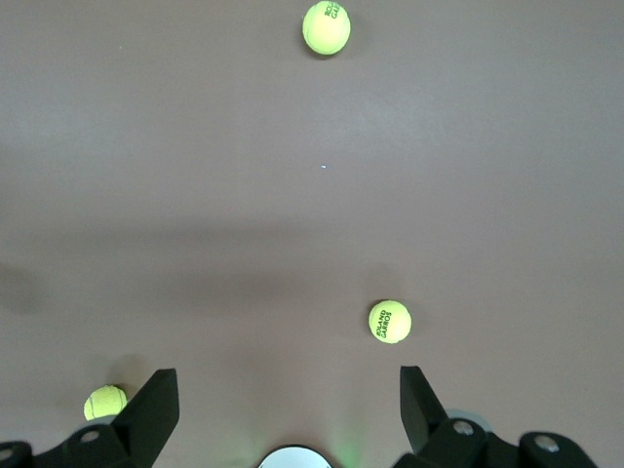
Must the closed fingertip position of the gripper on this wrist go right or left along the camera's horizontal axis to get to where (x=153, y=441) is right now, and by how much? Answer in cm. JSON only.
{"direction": "left", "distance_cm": 4.4}

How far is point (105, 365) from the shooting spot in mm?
687

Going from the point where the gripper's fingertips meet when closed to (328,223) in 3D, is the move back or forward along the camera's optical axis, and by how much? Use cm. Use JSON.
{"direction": "forward", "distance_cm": 46.4}

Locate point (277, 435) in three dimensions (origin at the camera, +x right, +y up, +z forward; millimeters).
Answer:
(-70, -377, 708)

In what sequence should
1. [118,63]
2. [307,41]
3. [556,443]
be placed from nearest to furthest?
[556,443] → [307,41] → [118,63]

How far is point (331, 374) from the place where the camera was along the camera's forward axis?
0.682 metres

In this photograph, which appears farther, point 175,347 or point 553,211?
point 175,347

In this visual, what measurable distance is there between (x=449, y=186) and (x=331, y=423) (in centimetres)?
47.9

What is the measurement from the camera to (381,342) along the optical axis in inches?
26.27

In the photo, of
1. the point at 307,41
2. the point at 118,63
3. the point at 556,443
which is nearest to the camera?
the point at 556,443

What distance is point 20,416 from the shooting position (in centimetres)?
71.2

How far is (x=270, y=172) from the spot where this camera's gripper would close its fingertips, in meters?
0.482

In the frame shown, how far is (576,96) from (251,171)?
0.525 meters

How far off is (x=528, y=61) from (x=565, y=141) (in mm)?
138

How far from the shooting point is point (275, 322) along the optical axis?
664 mm

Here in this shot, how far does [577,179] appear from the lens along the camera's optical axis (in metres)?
0.607

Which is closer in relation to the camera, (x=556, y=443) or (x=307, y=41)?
(x=556, y=443)

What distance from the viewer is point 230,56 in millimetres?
581

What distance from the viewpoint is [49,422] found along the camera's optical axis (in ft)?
2.339

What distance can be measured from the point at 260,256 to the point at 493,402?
501mm

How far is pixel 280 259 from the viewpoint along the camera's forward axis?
0.642 metres

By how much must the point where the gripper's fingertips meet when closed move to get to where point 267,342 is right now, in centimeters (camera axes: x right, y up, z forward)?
(-7.2, -13.1, 50.8)

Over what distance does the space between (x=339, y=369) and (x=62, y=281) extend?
1.686 feet

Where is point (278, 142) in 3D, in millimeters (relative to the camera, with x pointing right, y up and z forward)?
(-58, 149, 605)

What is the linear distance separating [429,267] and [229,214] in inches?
13.71

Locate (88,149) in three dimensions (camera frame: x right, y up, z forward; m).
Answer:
(-0.370, 0.141, 0.612)

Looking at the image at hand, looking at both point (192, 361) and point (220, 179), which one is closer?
point (220, 179)
